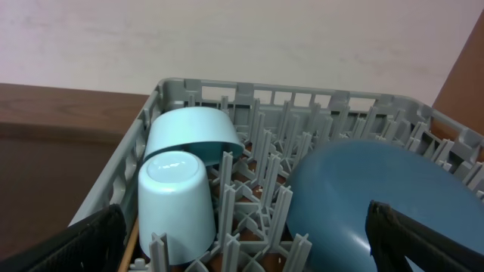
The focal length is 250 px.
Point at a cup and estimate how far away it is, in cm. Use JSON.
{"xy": [175, 211], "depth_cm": 19.8}
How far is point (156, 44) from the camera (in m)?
0.549
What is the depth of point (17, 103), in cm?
50.2
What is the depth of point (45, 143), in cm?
39.1
